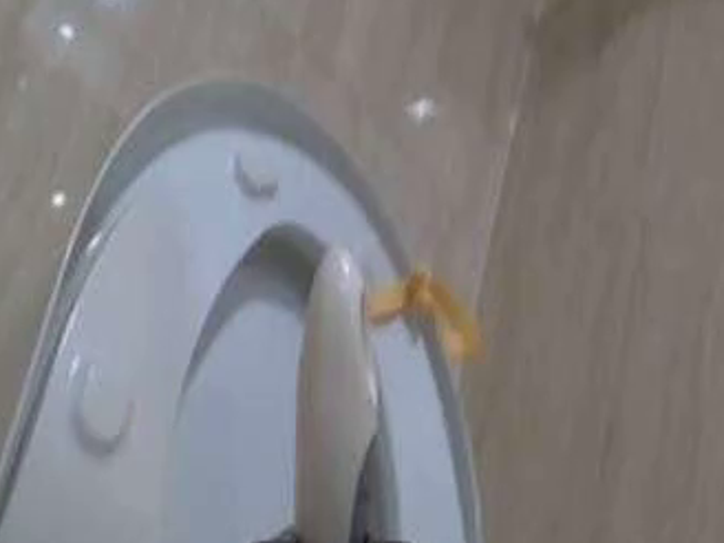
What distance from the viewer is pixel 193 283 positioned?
1.577 feet

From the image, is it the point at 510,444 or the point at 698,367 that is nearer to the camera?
the point at 698,367

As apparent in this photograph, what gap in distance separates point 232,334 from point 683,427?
0.558 m

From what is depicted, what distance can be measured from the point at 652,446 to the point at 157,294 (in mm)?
638

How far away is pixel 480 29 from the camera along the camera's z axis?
4.031ft

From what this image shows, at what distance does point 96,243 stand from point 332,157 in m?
0.272

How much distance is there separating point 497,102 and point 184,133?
0.798m

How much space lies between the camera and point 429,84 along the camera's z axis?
3.701 feet

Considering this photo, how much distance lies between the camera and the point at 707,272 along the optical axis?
35.28 inches

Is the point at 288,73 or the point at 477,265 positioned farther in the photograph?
the point at 477,265

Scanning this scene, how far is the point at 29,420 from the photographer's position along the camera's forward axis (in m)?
0.359

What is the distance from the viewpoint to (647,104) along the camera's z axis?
1069mm

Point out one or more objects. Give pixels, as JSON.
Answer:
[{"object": "handle", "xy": [334, 440]}]

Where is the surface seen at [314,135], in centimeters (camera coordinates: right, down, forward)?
(-4.7, -9.2, 65.9)

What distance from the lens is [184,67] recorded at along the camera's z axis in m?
0.848

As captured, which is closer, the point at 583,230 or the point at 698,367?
the point at 698,367

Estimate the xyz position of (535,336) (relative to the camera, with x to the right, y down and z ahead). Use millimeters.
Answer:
(246, 73, 1058)

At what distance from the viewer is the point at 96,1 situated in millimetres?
784
